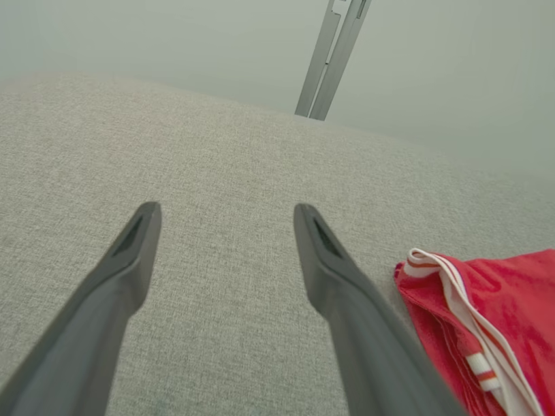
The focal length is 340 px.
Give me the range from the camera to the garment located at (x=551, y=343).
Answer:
roughly 21.0 centimetres
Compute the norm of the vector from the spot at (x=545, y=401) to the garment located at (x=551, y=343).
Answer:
roughly 3.5 centimetres
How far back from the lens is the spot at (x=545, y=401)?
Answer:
roughly 19.0 centimetres
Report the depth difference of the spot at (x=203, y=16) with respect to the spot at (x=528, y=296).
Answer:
roughly 43.4 centimetres
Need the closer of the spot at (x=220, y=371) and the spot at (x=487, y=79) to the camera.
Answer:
the spot at (x=220, y=371)
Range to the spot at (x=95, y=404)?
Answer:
roughly 5.9 centimetres
